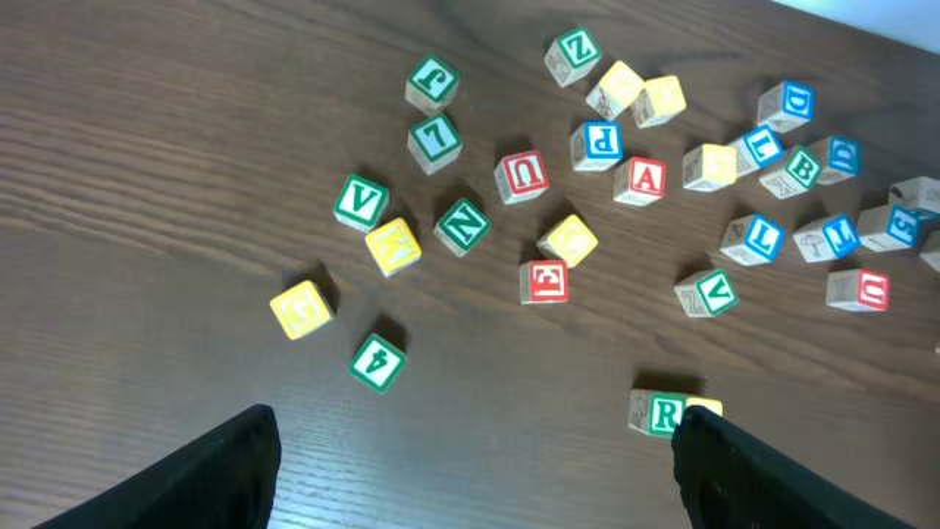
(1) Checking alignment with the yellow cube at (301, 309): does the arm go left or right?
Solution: Left
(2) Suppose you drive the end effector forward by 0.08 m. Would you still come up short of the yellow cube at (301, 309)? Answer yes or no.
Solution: Yes
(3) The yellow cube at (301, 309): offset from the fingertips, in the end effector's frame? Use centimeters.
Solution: 11.4 cm left, then 9.5 cm down, then 20.2 cm forward
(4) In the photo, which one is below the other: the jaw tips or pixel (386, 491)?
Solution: Pixel (386, 491)
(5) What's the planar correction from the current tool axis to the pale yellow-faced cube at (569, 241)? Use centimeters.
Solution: 7.2 cm right, then 7.0 cm down
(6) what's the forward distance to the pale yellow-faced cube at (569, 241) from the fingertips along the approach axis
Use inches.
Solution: 10.2 in
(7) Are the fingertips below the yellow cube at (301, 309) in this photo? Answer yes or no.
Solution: Yes
